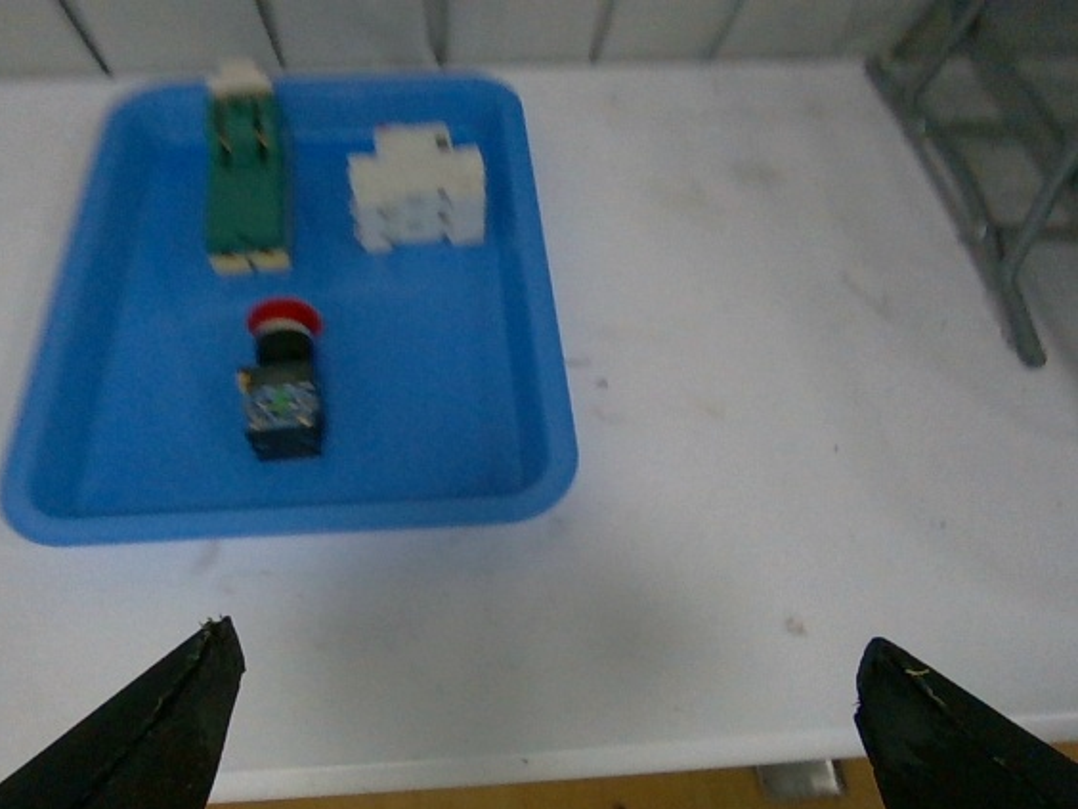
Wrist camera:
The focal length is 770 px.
Width-wise, the white block near [417, 188] comes in at 7.3 centimeters.
Checking the button against the green-and-cream block near [245, 174], the one with less depth is the button.
Going straight from the white block near [417, 188] to the button near [283, 383] covers 14.2 centimeters.
In this image, the depth of the white block near [417, 188] is roughly 41.2 centimeters.
